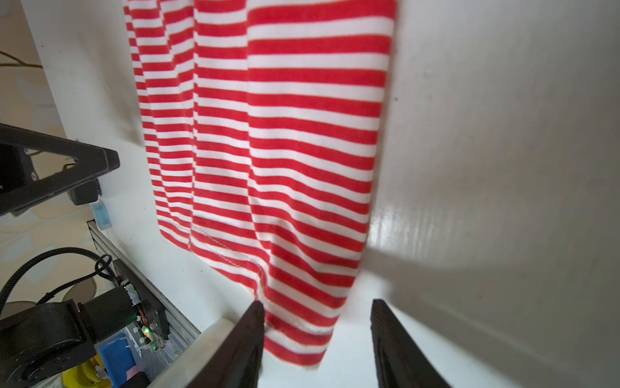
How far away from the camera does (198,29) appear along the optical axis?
0.107 meters

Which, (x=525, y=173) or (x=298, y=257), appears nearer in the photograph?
(x=525, y=173)

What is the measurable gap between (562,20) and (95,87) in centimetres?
39.5

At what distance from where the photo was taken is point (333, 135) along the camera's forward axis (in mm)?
86

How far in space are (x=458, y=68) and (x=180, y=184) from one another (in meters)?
0.186

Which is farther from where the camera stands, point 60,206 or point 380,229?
point 60,206

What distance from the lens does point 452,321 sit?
3.43 inches

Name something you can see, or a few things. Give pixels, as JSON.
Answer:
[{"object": "cloth", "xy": [294, 335]}]

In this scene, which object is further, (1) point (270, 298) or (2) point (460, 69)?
(1) point (270, 298)

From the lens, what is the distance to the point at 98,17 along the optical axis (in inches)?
7.88

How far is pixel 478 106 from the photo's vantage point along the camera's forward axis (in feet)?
0.213

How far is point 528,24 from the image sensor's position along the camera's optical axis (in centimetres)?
5.5

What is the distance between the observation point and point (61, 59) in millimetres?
312

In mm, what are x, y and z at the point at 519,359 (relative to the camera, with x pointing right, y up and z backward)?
(72, -57, -77)

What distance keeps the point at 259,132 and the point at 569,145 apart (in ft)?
0.341

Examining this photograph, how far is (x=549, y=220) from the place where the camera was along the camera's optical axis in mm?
63

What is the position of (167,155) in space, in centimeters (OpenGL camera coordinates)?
(-11.5, 2.5, -16.6)

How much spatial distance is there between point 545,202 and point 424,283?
0.048 meters
